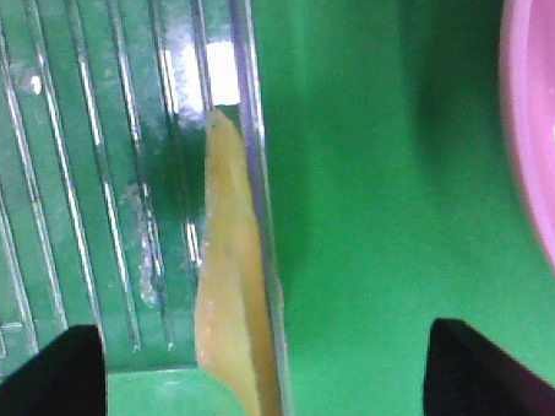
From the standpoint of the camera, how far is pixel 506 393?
9.0cm

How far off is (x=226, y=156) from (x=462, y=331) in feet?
0.261

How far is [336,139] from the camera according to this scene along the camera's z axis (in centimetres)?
16.9

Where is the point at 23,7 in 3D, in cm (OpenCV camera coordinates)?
(-6.8, -5.3, 16.1)

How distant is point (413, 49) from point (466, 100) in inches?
0.78

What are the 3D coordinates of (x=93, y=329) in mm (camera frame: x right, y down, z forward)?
(-35, 23, 114)

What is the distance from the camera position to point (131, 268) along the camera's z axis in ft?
0.597

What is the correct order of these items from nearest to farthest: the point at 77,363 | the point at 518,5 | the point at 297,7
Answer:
1. the point at 77,363
2. the point at 518,5
3. the point at 297,7

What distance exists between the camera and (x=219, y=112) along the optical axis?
0.165 metres

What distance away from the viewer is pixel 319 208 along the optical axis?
175mm

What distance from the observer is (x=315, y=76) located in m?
0.164

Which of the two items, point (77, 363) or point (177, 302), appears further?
point (177, 302)

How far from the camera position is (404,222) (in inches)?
6.89

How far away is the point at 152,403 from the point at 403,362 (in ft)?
0.266

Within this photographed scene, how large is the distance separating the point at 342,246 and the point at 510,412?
94 mm

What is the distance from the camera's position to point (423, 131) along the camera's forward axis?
167 millimetres

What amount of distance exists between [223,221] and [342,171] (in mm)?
36

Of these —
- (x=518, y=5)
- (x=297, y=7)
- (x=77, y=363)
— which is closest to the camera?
(x=77, y=363)

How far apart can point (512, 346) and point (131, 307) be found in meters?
0.116

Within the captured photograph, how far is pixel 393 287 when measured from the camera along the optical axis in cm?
18.1

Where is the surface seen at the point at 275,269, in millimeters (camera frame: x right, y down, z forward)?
(-1, 18, 180)

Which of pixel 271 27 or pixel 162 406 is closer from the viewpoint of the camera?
pixel 271 27

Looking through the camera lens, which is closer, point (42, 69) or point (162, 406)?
point (42, 69)
